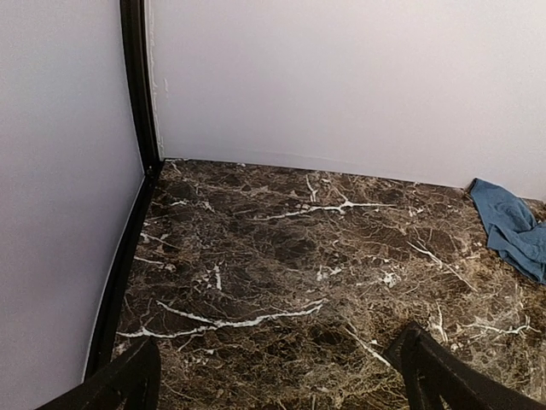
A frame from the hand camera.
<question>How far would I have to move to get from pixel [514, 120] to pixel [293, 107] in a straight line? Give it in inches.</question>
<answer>That's roughly 20.0 inches.</answer>
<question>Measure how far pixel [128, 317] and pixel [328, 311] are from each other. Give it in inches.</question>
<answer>roughly 10.8 inches</answer>
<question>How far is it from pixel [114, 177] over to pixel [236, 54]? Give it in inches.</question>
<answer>My estimate is 10.9 inches.</answer>
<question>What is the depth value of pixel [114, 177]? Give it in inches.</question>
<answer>Roughly 16.8 inches.</answer>
